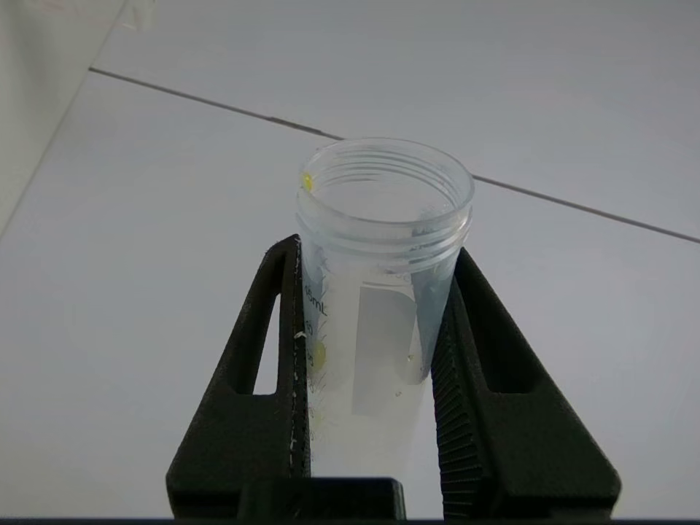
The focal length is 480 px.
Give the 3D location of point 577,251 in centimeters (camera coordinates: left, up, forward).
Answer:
(-19.2, 0.9, 41.4)

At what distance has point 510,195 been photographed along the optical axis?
0.42 m

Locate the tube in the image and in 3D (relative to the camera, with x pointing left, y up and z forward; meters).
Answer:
(381, 292), at (-0.008, -0.008, 0.130)

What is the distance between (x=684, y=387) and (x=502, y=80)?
310 mm

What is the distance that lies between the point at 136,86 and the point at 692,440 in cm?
51.7

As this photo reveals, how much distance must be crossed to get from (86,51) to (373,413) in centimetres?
37.4

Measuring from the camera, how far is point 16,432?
0.882 ft

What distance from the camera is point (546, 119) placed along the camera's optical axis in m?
0.46

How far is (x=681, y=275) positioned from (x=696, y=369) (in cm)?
8.3

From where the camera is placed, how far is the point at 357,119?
0.41 m

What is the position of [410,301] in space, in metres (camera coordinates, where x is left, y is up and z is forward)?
(-0.017, -0.011, 0.133)

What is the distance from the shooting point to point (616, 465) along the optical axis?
0.35 m

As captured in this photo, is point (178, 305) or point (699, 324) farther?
point (699, 324)

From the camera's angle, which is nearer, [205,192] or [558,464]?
[558,464]

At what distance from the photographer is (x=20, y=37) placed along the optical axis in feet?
0.93

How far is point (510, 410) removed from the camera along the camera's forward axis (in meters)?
0.11

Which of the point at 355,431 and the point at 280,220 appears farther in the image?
the point at 280,220

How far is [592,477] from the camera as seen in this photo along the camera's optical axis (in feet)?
0.31
